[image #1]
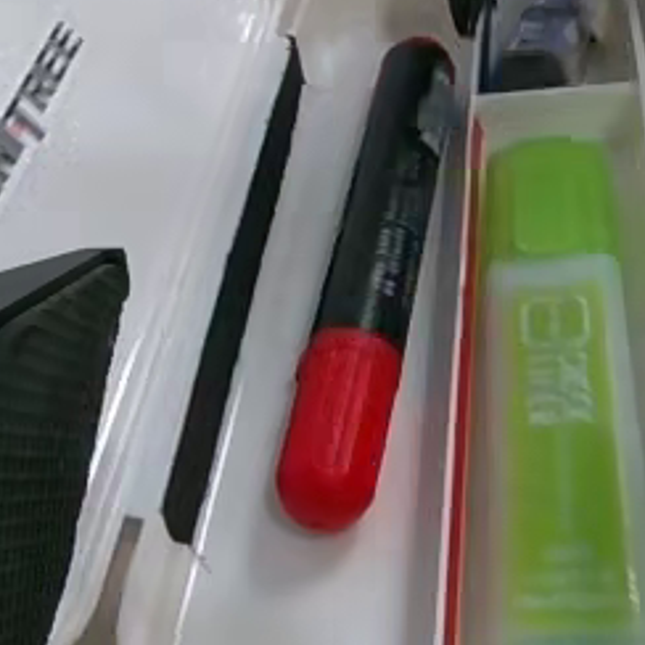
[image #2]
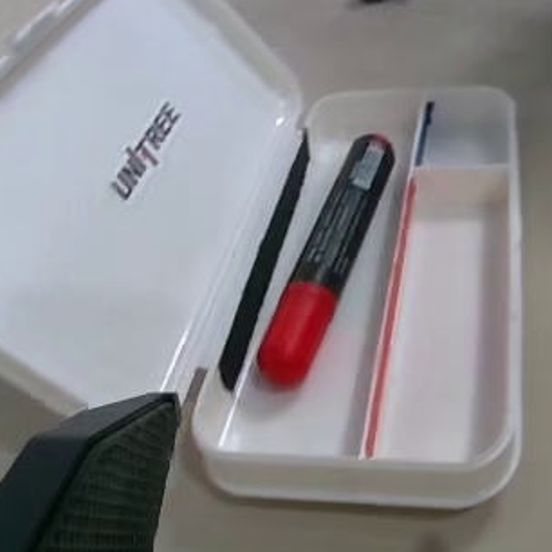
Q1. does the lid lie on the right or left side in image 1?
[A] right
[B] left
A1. [B] left

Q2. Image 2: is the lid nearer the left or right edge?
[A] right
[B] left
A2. [B] left

